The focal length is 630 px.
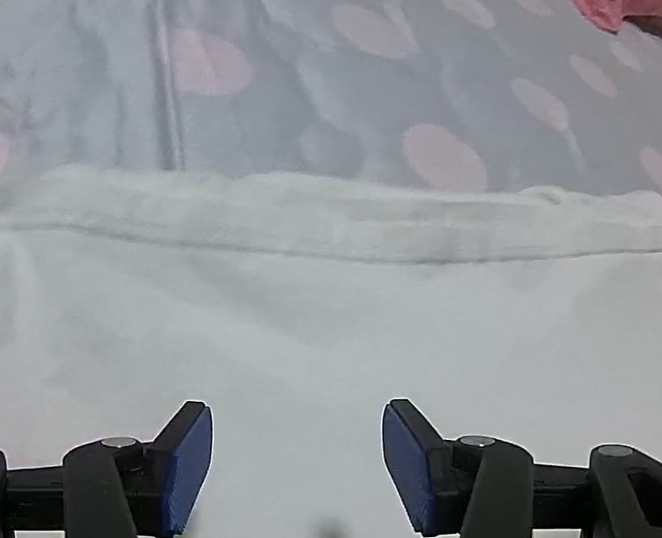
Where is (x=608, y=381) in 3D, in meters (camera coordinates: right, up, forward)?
(0.151, -0.061, 0.316)

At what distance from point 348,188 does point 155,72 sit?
0.143 metres

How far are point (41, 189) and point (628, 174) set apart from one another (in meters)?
0.527

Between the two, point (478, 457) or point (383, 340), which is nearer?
point (478, 457)

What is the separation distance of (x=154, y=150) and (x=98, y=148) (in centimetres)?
3.0

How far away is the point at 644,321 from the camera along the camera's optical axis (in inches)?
14.11

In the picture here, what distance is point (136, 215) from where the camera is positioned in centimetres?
22.8

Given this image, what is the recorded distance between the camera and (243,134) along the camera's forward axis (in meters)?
0.353

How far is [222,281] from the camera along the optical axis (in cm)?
24.1

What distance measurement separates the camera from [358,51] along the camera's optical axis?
46.6cm

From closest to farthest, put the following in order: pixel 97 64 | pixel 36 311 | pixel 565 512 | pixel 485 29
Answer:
pixel 565 512, pixel 36 311, pixel 97 64, pixel 485 29

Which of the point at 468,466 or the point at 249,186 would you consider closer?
the point at 468,466

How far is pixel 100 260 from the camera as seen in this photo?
21.5 cm

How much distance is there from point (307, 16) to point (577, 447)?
367mm

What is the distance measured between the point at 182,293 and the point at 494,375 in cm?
14.8

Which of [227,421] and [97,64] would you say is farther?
[97,64]

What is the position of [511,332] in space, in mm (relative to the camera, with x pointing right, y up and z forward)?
(90, -31, 306)

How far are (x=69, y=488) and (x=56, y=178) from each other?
0.558 feet

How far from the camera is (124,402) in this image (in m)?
0.197

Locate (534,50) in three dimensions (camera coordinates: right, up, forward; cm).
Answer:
(22.6, 23.9, 63.9)

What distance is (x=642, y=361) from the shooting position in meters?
0.338

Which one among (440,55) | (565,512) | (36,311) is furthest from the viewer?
(440,55)

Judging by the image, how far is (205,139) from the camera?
336 mm
